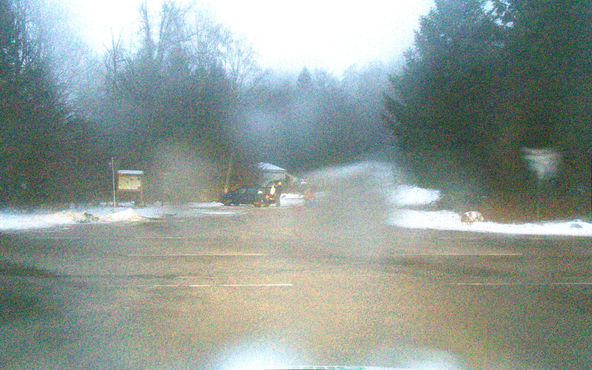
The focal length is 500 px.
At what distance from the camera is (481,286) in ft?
25.4

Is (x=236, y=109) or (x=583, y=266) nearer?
(x=583, y=266)

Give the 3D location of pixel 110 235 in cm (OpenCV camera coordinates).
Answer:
(-572, 152, 1498)

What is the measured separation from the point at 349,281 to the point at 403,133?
31.8m

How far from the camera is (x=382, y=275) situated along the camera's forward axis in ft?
28.1

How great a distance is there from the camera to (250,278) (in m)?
8.21

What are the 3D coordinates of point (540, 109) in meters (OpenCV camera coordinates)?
(15.66, -4.51, 32.55)

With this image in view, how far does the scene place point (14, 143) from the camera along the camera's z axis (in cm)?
2304

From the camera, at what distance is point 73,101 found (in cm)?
2702

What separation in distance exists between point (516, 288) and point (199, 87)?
2928cm

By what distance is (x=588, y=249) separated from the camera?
12.2 meters

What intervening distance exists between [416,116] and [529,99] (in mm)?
8625

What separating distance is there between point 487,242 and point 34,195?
22.1 meters

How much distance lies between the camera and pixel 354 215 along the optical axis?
28.7 meters

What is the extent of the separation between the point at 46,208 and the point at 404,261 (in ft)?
69.1

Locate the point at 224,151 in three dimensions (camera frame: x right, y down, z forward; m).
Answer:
(-6.64, -2.51, 43.41)

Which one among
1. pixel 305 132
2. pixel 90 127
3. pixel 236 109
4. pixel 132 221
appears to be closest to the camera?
pixel 132 221

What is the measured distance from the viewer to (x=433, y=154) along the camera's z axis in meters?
34.0

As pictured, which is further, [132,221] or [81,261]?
[132,221]

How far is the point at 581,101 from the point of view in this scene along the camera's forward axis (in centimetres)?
2980

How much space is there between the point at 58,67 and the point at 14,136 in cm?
512

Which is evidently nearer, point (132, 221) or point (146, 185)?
point (132, 221)

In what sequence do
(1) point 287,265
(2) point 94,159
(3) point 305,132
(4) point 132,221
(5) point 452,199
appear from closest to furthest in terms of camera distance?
(1) point 287,265, (4) point 132,221, (2) point 94,159, (5) point 452,199, (3) point 305,132
